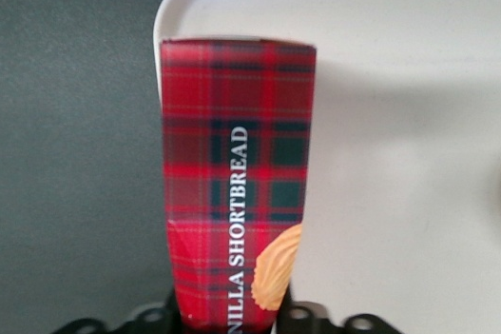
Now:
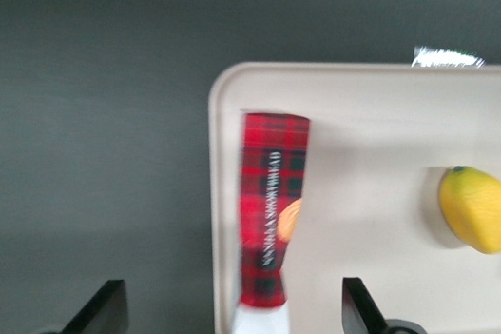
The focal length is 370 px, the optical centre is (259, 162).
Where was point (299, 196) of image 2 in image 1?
[298, 217]
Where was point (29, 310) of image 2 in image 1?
out of view
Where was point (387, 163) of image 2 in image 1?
[452, 129]
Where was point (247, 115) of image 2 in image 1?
[169, 45]
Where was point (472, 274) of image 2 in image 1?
out of view
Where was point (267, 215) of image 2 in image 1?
[230, 260]
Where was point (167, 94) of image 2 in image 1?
[85, 30]
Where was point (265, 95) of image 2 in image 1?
[248, 24]
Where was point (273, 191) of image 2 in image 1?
[238, 212]
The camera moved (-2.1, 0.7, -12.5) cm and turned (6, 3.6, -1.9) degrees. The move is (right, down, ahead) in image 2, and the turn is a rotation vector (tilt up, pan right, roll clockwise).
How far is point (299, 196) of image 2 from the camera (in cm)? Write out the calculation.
Same point in image 1: (298, 217)
Lens distortion: small
Corrected for the turn = (298, 217) rotated by (-6, -3.6, 1.9) degrees = (273, 258)
Parallax in y = 258 - 196 = 62 px
Pixels from centre = 258 - 162 = 96 px
Depth = (focal length * move down - pixels from centre * move ahead) / parallax = (370 * 0.7 - 96 * (-12.5)) / 62 = (259 - (-1200)) / 62 = 1459 / 62 = 23.5 cm
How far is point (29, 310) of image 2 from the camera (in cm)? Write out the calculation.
Same point in image 1: out of view, so can't triangulate
Depth ≈ 32.5 cm
